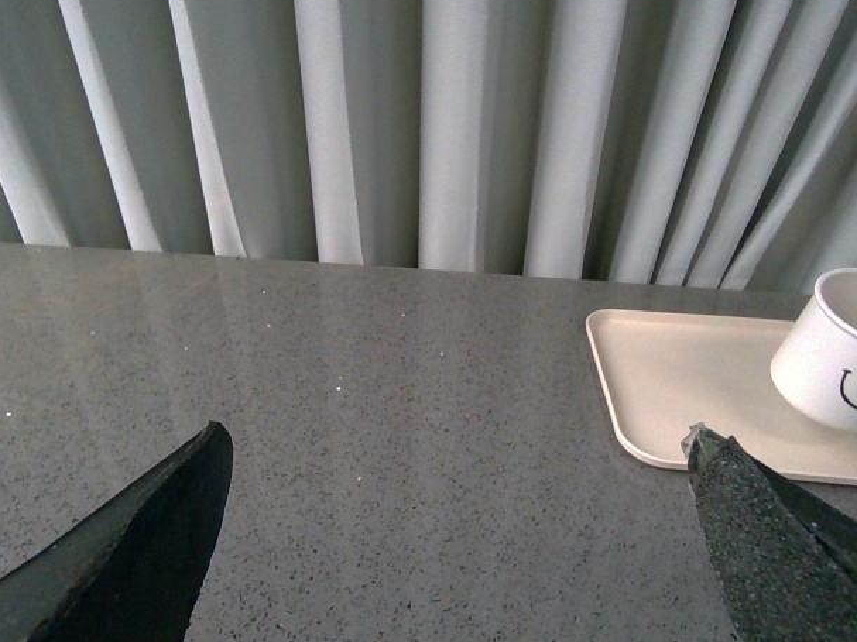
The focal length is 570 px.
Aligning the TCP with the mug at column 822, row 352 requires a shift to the right.
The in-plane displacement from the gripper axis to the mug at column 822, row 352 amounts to 278 mm right and 137 mm down.
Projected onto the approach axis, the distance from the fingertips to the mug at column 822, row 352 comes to 244 mm.
